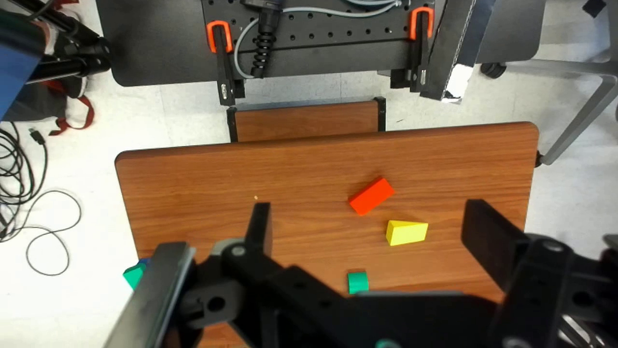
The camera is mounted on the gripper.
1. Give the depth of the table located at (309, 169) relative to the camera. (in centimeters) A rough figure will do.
50 cm
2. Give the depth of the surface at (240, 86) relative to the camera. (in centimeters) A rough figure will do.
53 cm
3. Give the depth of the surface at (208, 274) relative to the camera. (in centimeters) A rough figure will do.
11 cm
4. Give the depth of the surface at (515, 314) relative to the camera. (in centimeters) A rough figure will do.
8 cm
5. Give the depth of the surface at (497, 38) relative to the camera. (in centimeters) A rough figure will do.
49 cm
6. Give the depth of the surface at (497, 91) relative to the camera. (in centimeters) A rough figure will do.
126 cm
